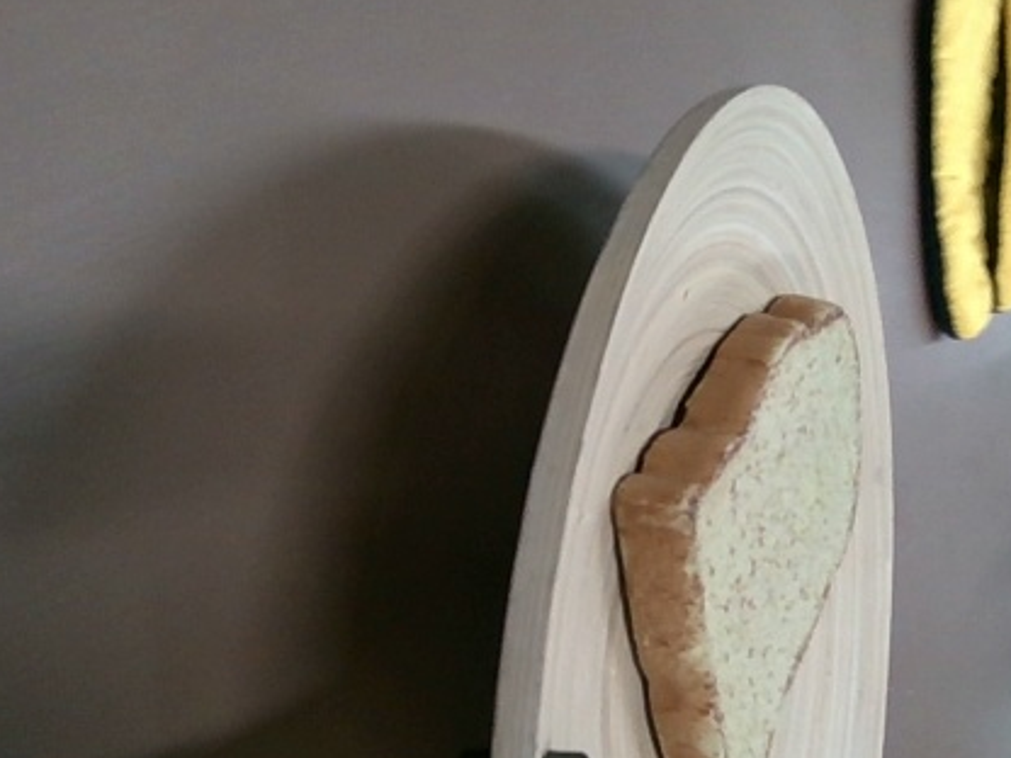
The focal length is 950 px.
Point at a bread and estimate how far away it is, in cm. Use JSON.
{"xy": [735, 506], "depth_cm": 22.0}
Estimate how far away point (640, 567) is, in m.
0.206
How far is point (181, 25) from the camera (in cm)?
16.6
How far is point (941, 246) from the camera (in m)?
0.558
